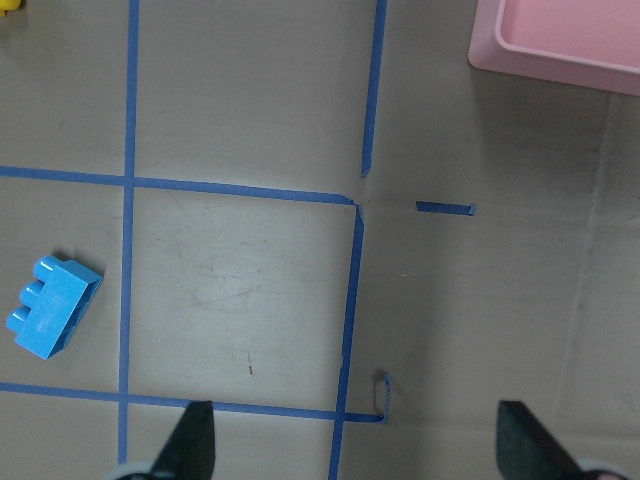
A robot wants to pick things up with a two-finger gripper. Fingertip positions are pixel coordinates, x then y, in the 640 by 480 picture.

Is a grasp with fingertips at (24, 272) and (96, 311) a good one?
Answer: Yes

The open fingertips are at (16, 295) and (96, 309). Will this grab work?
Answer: Yes

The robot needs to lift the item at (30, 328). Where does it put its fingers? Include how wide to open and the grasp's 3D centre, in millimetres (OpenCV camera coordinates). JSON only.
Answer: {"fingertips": [[22, 283], [88, 321]], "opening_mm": 79, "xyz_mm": [-285, 67, 490]}

